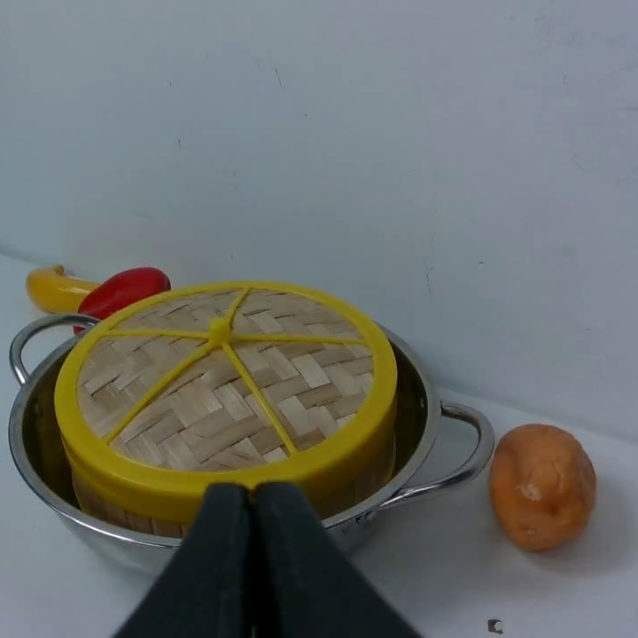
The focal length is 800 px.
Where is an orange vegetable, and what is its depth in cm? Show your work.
Location: (540, 475)
Edges: (542, 424), (542, 549)
Size in pixels = 549 - 424 = 125 px
Actual size ~ 7.6 cm
Depth = focal length * actual size / size in pixels = 800 * 7.6 / 125 = 48.6 cm
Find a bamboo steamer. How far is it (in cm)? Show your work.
Location: (226, 386)
Edges: (60, 429), (396, 382)
Size in pixels = sqrt((396 - 60)**2 + (429 - 382)**2) = 339 px
Actual size ~ 20.5 cm
Depth = focal length * actual size / size in pixels = 800 * 20.5 / 339 = 48.4 cm
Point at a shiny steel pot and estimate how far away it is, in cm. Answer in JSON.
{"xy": [139, 550], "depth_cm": 44.5}
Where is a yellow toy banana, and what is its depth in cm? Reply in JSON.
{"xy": [56, 291], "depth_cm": 77.0}
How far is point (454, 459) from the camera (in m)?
0.566
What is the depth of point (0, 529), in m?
0.534
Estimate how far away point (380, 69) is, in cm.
55.5
